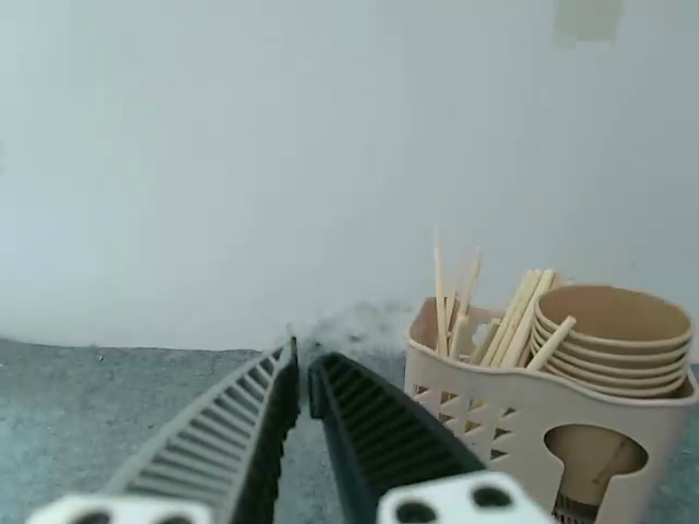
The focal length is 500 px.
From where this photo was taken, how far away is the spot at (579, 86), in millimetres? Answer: Close to 417 millimetres.
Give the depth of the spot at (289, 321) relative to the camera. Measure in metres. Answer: The camera is 0.539 metres from the spot at (289, 321).
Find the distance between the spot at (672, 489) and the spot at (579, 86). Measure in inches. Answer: Roughly 12.6 inches.
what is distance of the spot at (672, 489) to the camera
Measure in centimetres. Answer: Its depth is about 35.9 centimetres.
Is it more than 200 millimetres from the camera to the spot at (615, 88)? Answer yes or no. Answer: Yes
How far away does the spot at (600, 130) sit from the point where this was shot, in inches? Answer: Estimated at 17.0 inches.
